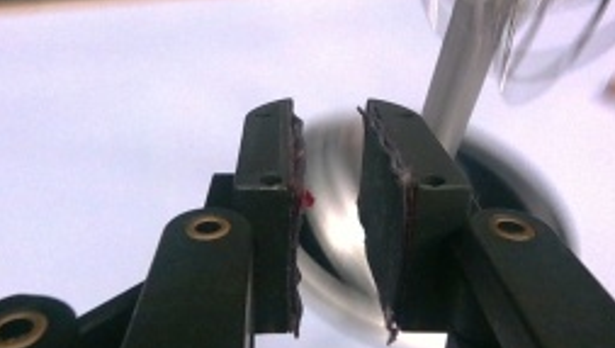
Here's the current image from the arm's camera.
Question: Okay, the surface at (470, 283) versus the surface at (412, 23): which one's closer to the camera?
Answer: surface at (470, 283)

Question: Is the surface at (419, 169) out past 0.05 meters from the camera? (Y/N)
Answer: Y

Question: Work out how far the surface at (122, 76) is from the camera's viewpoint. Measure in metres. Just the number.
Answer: 0.310

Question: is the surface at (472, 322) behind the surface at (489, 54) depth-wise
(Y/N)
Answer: N

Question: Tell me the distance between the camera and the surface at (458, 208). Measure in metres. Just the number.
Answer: 0.075

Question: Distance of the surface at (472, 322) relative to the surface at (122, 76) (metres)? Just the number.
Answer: 0.283

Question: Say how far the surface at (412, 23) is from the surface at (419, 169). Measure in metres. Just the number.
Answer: 0.355

